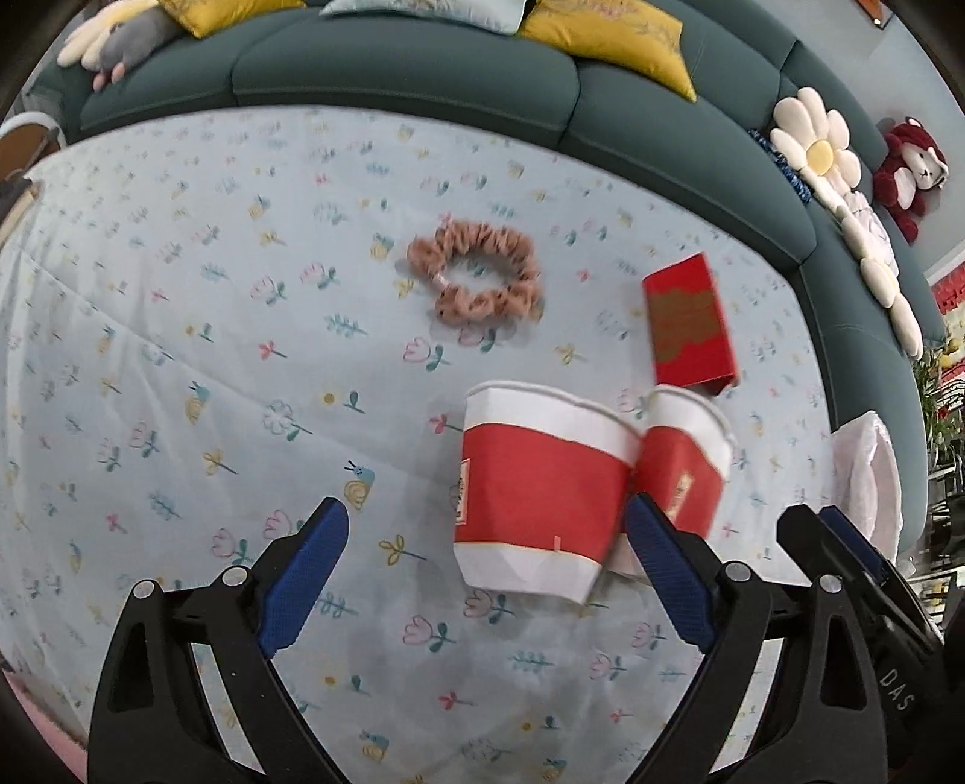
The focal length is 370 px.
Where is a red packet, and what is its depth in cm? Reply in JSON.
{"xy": [688, 327], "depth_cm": 20.7}
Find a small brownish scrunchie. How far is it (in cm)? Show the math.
Pixel: (457, 237)
Opposite edges: (422, 276), (537, 263)
Apparent size = √((537 − 422)² + (276 − 263)²) = 116 px
True size ≈ 6.7 cm
Depth = focal length × true size / apparent size = 370 × 6.7 / 116 = 21.4 cm
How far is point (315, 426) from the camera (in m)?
0.163
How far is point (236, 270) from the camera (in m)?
0.178
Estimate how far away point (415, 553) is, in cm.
15.4
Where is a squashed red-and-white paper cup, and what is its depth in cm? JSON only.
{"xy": [547, 458], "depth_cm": 14.6}
